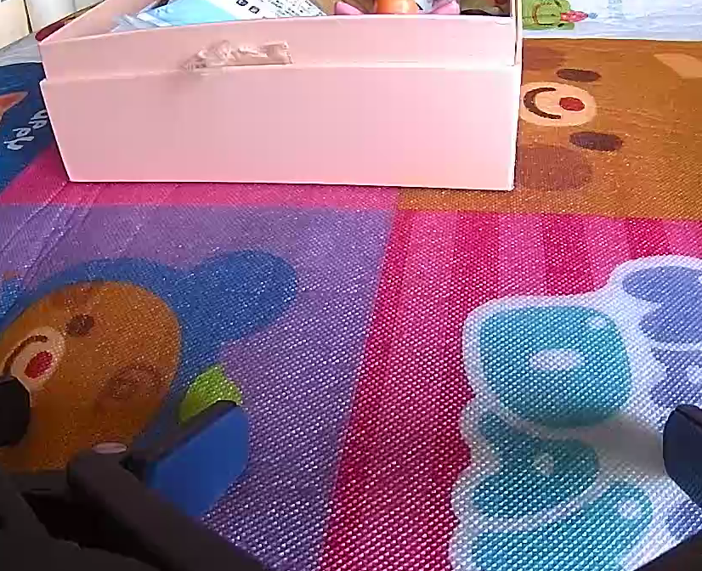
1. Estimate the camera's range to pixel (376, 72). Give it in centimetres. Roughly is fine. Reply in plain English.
Pixel (376, 72) appears at a camera distance of 21 centimeters.
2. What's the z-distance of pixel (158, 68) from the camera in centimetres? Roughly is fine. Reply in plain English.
From the viewpoint of this photo, pixel (158, 68) is 23 centimeters away.
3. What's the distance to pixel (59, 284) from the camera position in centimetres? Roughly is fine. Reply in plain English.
Pixel (59, 284) has a depth from the camera of 22 centimeters.
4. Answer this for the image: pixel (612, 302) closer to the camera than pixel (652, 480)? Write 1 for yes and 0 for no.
0
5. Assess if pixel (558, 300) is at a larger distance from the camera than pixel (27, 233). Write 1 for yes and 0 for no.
0
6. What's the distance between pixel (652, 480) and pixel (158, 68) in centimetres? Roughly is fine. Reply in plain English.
Straight-line distance, pixel (652, 480) to pixel (158, 68): 22 centimeters.
